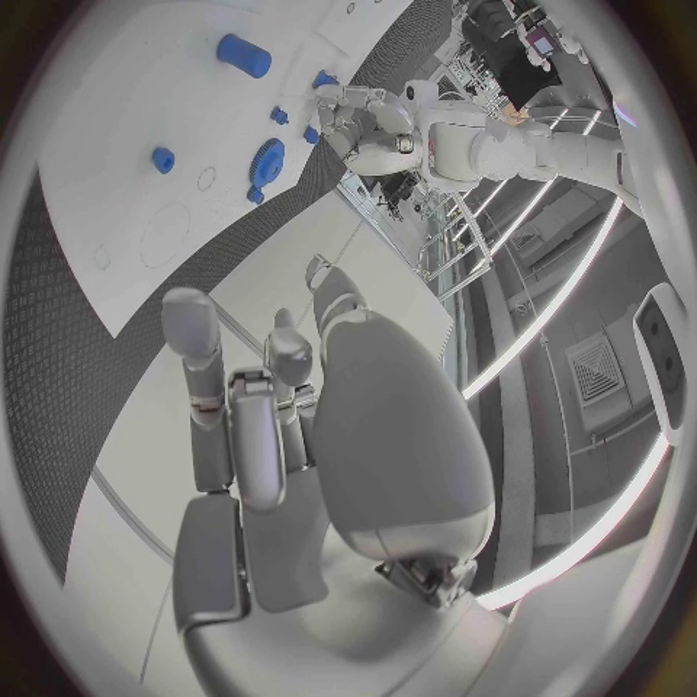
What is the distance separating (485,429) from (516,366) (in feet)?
2.42

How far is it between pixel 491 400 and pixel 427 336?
1.50 meters

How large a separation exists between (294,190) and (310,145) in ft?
0.40

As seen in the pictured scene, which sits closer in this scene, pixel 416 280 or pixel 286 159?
pixel 286 159

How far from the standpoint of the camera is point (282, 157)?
221mm

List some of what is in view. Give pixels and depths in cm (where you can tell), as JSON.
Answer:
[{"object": "board", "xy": [131, 218]}, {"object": "knob", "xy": [266, 161], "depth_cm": 20.2}]

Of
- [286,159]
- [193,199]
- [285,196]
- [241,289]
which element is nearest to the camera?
[193,199]

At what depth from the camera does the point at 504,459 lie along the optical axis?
5.302ft

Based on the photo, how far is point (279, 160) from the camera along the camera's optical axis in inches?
8.59

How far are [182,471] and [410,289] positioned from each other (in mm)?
1701

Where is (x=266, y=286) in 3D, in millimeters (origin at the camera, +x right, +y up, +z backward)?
(-442, 291, -1067)

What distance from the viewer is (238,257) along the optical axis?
37.6cm

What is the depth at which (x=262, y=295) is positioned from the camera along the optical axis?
3.479 feet

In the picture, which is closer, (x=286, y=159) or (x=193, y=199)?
(x=193, y=199)

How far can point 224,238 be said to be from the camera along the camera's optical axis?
0.27 meters

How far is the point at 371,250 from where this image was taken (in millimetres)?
1278

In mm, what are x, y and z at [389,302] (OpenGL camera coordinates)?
(335, 265, -1355)

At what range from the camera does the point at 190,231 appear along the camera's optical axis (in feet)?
0.58
